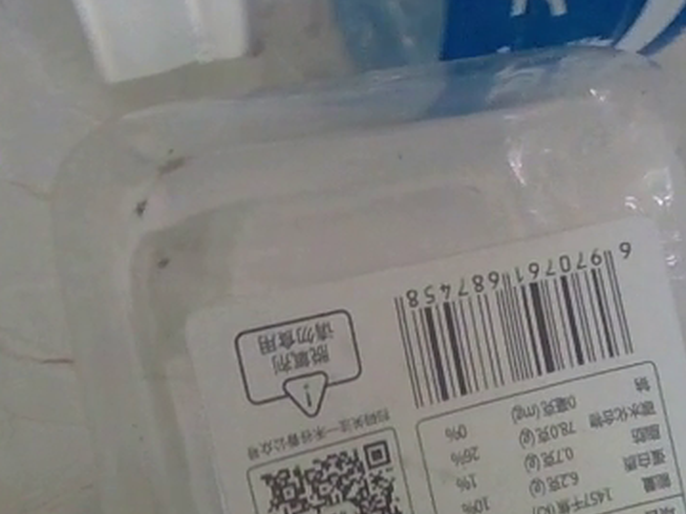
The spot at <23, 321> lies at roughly 12.8 centimetres from the camera.
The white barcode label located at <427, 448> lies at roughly 8.6 centimetres from the camera.
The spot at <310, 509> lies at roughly 8.2 centimetres from the camera.
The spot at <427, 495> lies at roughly 8.5 centimetres from the camera.
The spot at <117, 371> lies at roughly 12.9 centimetres from the camera.
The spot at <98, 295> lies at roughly 13.1 centimetres from the camera.
